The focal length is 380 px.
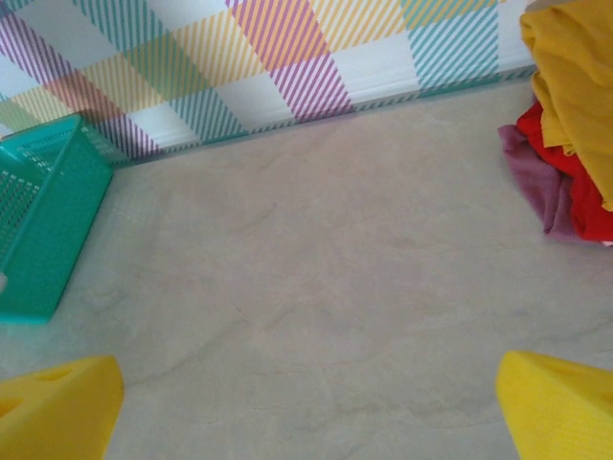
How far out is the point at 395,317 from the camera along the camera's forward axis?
343mm

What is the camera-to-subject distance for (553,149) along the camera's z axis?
318mm

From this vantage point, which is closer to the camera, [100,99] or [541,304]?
[541,304]

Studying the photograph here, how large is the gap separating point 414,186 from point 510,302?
0.149 metres

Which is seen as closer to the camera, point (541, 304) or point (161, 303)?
point (541, 304)

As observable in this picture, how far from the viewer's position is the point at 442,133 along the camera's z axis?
41.5cm

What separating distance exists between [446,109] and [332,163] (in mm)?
144

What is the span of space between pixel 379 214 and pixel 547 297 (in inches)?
6.65

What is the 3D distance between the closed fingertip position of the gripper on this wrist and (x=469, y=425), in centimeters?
25.3

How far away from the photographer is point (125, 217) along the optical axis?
59.4cm

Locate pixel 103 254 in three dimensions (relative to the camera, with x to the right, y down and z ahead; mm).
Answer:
(-304, 35, 574)

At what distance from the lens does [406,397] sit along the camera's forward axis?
1.015 ft

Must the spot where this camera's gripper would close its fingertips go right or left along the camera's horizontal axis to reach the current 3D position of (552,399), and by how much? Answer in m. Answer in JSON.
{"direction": "right", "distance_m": 0.048}

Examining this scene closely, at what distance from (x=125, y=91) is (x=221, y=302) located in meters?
0.350

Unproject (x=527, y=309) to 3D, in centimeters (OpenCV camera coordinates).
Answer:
(18.2, 6.3, 30.2)

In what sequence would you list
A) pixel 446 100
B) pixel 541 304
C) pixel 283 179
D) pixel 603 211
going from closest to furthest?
pixel 603 211
pixel 541 304
pixel 446 100
pixel 283 179

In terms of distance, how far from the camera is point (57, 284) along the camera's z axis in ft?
1.846

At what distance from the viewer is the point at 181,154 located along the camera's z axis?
0.617 meters

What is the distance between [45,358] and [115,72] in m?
0.410

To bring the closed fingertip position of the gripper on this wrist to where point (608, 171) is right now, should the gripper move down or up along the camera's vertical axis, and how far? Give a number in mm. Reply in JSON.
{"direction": "up", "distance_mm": 76}

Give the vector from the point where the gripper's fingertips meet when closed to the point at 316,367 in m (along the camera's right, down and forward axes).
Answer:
(0.012, 0.093, 0.260)

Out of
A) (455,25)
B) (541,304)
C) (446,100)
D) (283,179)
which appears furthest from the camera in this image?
(283,179)

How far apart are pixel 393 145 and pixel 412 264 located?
15.1 centimetres

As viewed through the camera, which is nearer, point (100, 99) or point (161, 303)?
point (161, 303)

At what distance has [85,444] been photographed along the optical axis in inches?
3.15

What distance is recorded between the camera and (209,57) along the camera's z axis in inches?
18.54

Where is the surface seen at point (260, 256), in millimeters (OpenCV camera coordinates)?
(-49, 29, 443)
